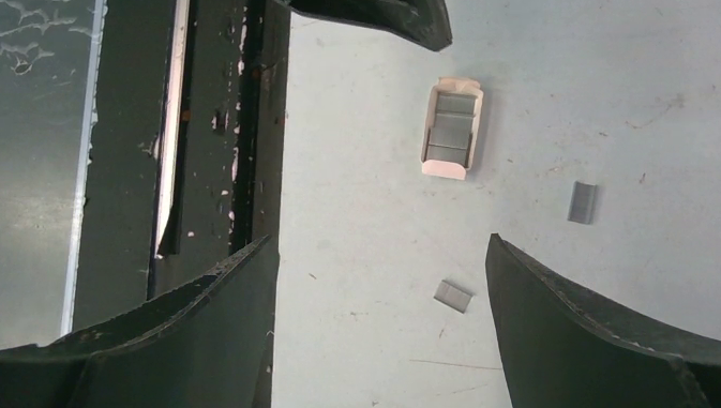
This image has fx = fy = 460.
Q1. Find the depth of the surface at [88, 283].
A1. 34.9 centimeters.

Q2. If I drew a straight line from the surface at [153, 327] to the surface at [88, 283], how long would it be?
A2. 31.6 centimeters.

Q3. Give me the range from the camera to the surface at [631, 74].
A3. 29.5 centimeters.

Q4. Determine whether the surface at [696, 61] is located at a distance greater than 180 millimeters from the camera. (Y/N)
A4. Y.

